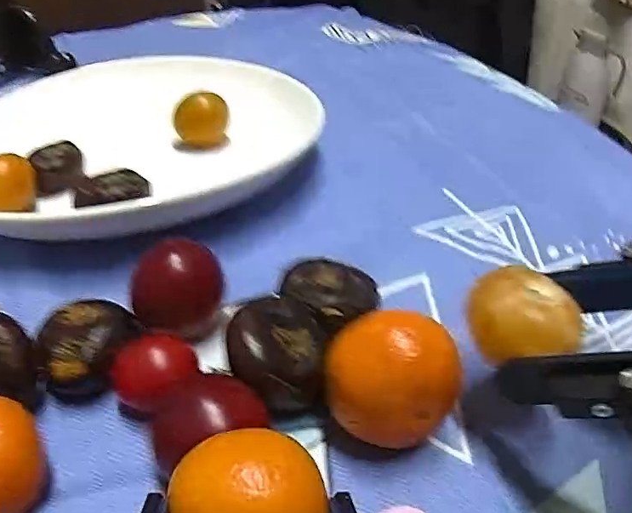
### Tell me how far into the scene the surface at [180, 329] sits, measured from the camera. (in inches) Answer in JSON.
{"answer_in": 7.7}

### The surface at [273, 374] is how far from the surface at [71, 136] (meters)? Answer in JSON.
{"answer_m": 0.280}

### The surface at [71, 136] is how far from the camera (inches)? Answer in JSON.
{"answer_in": 13.8}

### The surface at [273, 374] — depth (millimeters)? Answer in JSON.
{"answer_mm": 165}

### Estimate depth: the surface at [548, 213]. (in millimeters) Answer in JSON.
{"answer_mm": 319}

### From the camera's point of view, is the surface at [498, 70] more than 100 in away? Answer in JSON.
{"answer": false}

